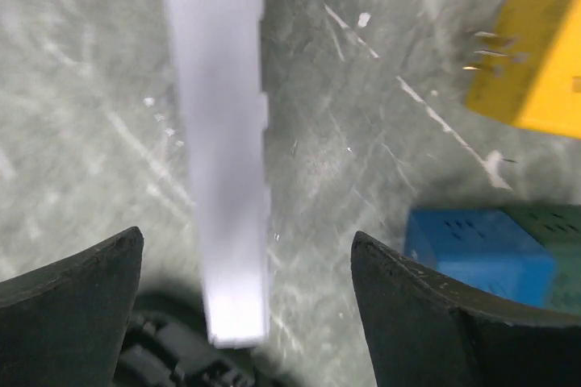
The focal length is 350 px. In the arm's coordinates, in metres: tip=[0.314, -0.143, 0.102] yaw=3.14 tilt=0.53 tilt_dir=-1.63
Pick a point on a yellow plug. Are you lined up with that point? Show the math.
Yellow plug: pixel (537, 90)
Going straight down, the gripper lands at: (247, 235)
Gap right in the image ≈ 0.126 m
Gap up in the image ≈ 0.060 m
Image right, in the arm's axes = (cos(yaw), sin(yaw)) = (cos(3.14), sin(3.14)) = (-1.000, 0.002)
Image up, in the arm's axes = (-sin(yaw), cos(yaw)) = (-0.002, -1.000)
Move = gap right · image right + gap up · image up = 0.126 · (-1.000, 0.002) + 0.060 · (-0.002, -1.000) = (-0.126, -0.060) m
New position = tip + move = (0.314, -0.143) + (-0.126, -0.060) = (0.188, -0.203) m
Length of the move = √((-0.126)² + (-0.060)²) = 0.140 m
Lined up (within 0.02 m)? 0.140 ≥ 0.02, so no
